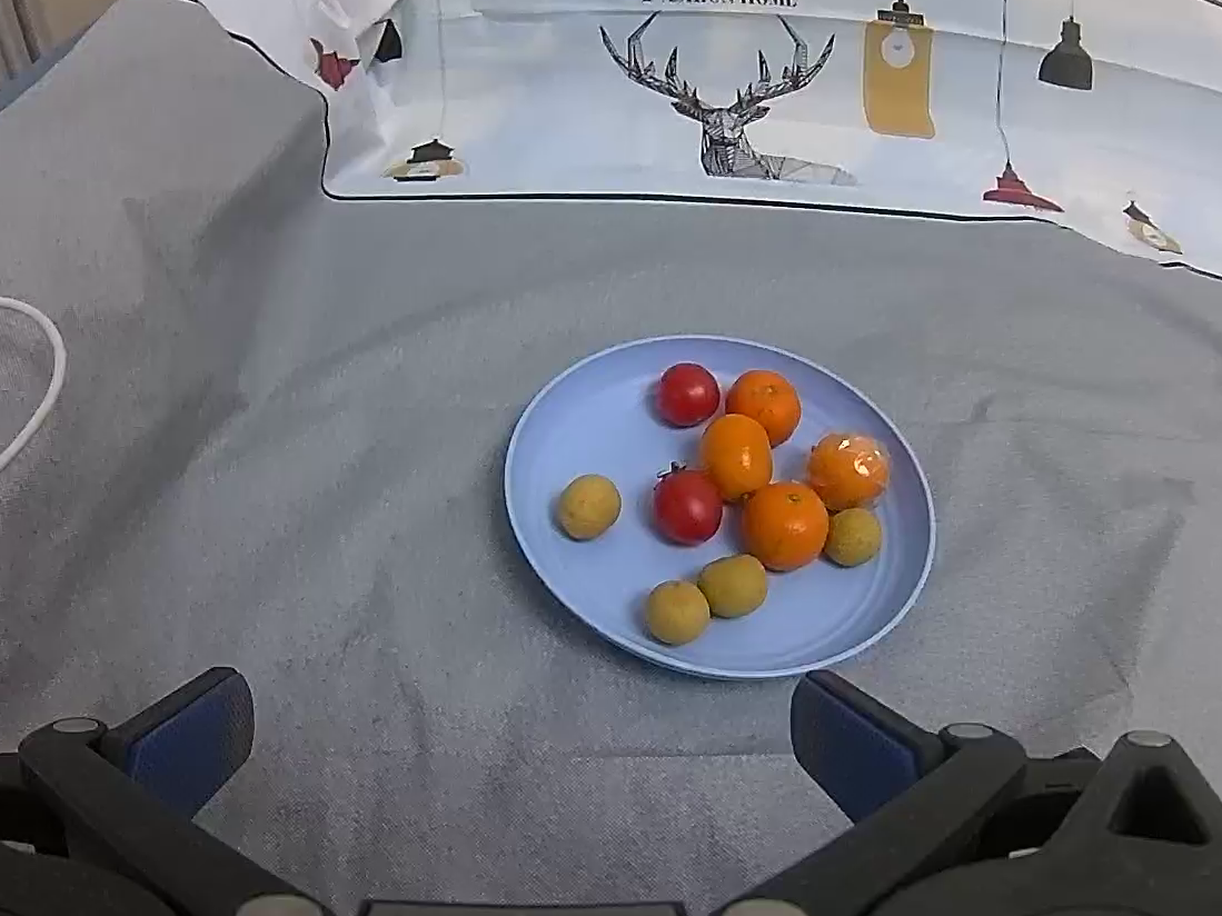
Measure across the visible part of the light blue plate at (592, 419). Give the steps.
Physical size ≈ 19.5 cm
Opposite edges: (511, 437), (927, 576)
Size in pixels = sqrt((927 - 511)^2 + (576 - 437)^2) = 439 px
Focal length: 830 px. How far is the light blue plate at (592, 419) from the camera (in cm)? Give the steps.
Distance from the camera = focal length * physical size / size in pixels = 830 * 19.5 / 439 = 36.9 cm
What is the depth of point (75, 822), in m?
0.072
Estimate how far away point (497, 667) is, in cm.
32.3
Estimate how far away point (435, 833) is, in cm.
27.9
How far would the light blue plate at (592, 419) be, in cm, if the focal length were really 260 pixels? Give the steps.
Distance from the camera = focal length * physical size / size in pixels = 260 * 19.5 / 439 = 11.5 cm
